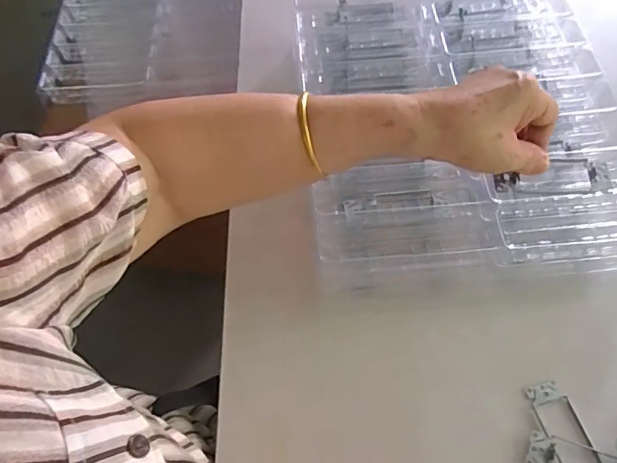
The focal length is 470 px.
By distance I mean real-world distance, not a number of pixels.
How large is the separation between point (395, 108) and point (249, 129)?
0.10 metres

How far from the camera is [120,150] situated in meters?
0.34

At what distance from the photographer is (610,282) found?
0.46 metres

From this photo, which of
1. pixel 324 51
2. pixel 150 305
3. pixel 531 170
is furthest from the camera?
pixel 150 305

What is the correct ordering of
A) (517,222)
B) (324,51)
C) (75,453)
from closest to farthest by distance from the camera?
(75,453) → (517,222) → (324,51)

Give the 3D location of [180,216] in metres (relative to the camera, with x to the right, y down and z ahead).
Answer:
(-0.106, -0.011, 0.407)

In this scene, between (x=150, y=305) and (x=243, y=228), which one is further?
(x=150, y=305)

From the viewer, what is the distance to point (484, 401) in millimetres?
424

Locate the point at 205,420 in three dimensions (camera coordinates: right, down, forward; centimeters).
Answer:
(-10.9, 20.1, 48.3)

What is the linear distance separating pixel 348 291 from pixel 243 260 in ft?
0.37

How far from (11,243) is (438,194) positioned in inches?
14.62

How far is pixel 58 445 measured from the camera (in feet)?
0.72

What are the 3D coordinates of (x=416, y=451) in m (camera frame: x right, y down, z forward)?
(0.100, 0.204, 0.408)

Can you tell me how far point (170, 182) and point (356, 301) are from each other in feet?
0.73

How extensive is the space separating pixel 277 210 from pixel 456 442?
28.9 centimetres

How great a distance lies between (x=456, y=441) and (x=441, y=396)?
0.142 feet

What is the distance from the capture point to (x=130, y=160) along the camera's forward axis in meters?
0.34

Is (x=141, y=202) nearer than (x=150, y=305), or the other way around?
(x=141, y=202)

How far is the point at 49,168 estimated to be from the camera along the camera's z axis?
0.28 m

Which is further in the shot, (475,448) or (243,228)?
(243,228)

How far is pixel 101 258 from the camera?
12.42 inches

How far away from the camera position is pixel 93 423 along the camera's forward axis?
0.792ft

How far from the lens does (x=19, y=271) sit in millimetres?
248
